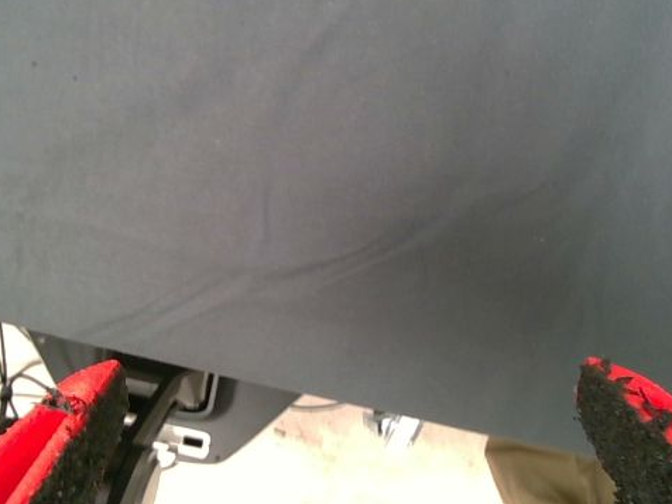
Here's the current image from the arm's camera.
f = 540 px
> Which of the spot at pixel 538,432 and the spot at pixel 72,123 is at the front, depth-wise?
The spot at pixel 72,123.
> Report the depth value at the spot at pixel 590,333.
About 26.5 cm.
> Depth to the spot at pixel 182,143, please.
About 23.5 cm.
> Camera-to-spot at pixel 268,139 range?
About 23.4 cm.
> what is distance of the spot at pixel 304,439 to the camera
About 123.1 cm.
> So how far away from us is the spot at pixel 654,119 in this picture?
About 23.2 cm.
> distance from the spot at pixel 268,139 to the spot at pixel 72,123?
About 8.8 cm.
